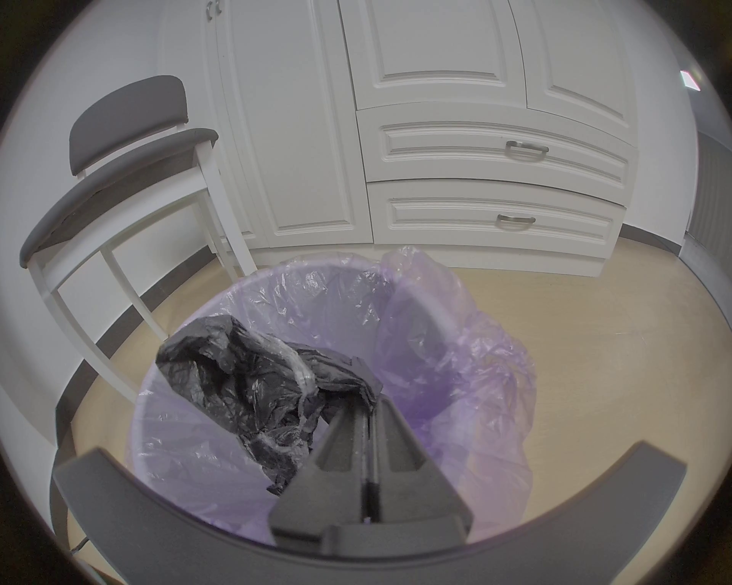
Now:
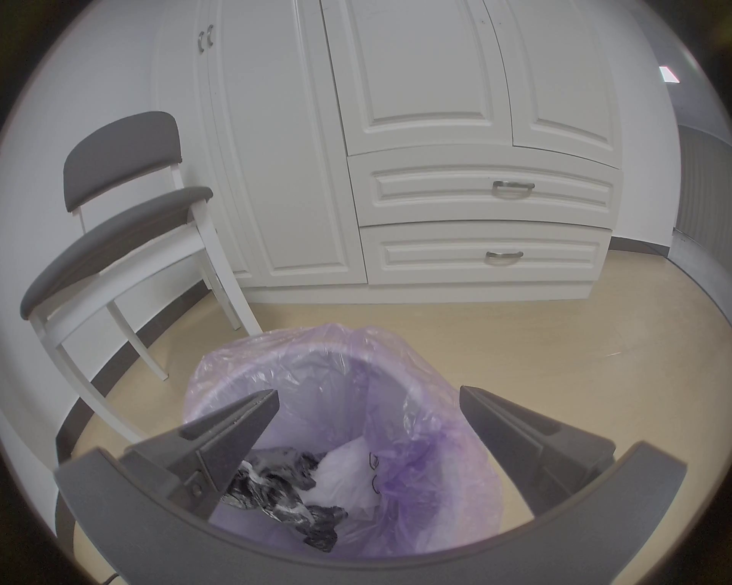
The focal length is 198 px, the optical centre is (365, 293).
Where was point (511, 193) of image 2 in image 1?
[525, 155]
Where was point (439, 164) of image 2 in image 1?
[451, 120]
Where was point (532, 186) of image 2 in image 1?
[546, 150]
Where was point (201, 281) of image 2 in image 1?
[206, 247]
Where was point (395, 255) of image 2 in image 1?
[402, 213]
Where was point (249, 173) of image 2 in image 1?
[256, 130]
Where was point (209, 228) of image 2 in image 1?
[212, 168]
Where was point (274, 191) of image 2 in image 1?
[281, 147]
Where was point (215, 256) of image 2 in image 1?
[217, 196]
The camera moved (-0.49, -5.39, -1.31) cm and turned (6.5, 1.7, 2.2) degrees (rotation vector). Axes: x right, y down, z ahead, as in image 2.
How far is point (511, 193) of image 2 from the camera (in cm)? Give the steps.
In image 1: (525, 155)
Lens distortion: too large to triangulate
Depth ≈ 38.0 cm
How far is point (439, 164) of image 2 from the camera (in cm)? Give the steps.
In image 1: (451, 120)
Lens distortion: too large to triangulate
Depth ≈ 39.0 cm
